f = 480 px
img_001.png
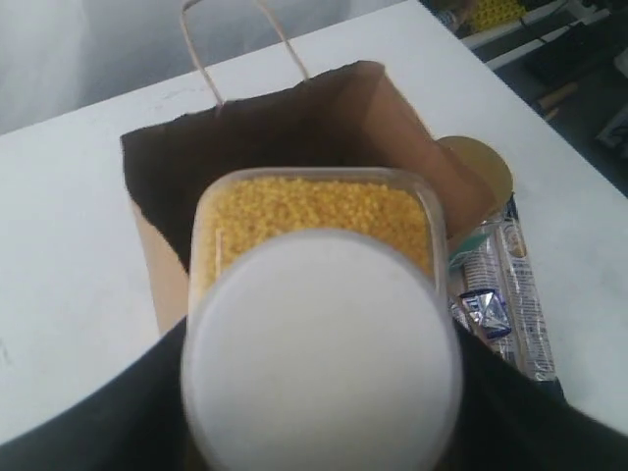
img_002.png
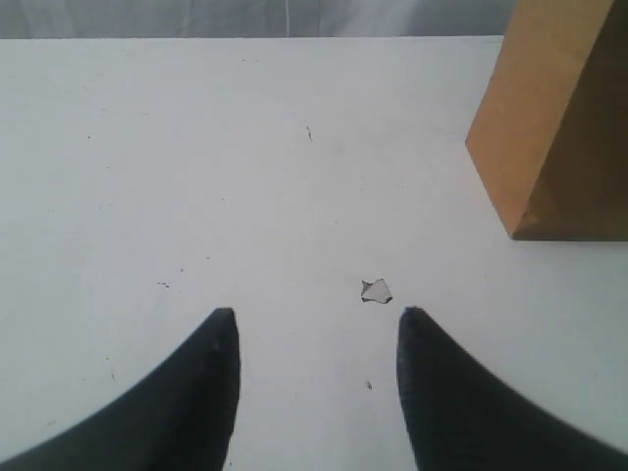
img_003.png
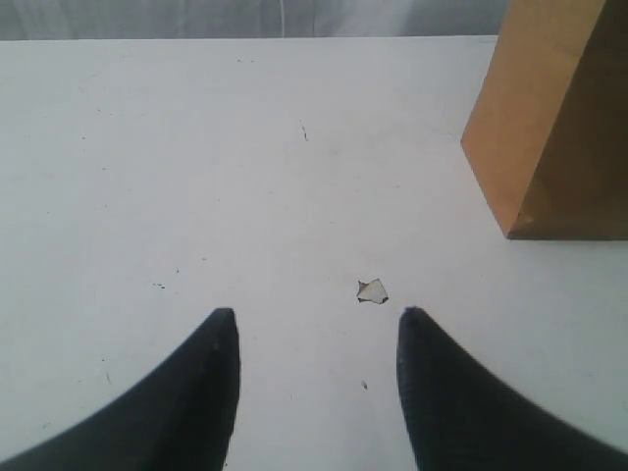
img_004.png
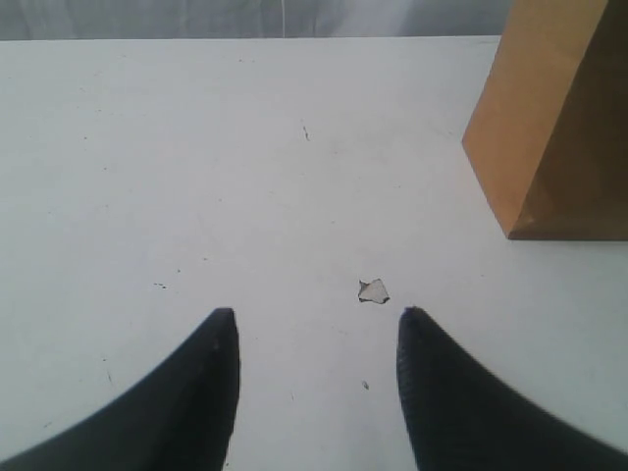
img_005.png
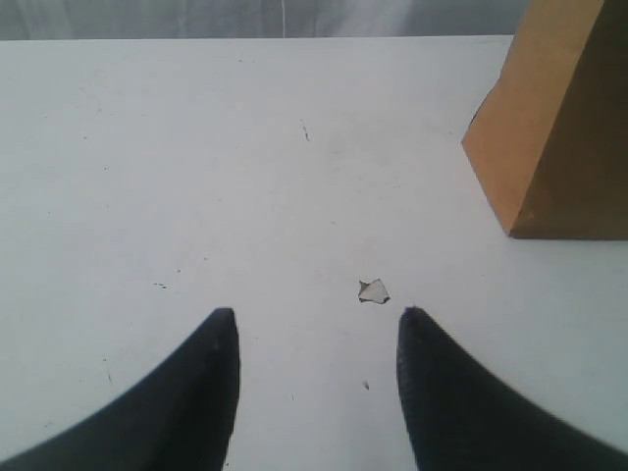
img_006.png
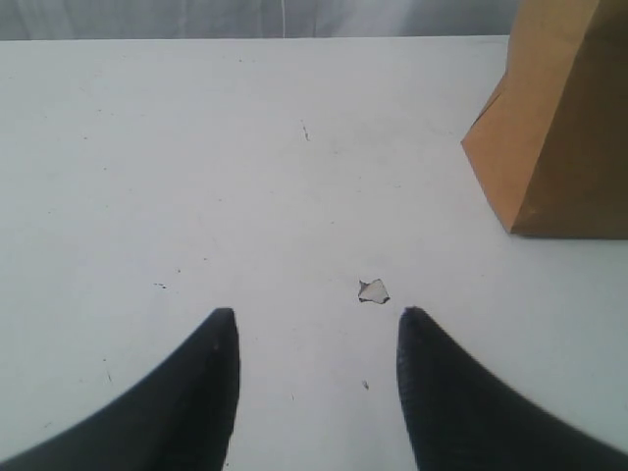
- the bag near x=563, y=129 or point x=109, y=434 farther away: the bag near x=563, y=129
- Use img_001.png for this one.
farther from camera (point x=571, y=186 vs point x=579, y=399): point x=571, y=186
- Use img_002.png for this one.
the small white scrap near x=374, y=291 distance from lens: 0.318 m
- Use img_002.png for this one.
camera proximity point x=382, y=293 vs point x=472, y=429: point x=472, y=429
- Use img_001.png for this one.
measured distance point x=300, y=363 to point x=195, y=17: 0.699 m
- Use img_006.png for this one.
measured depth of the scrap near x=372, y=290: 0.342 m
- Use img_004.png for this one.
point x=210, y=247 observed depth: 0.370 m
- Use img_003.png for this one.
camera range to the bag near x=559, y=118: 0.301 m
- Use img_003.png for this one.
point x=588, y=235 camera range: 0.363 m
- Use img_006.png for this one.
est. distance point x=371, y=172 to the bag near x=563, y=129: 0.169 m
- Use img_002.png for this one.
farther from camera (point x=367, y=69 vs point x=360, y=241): point x=367, y=69
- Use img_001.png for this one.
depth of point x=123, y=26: 0.639 m
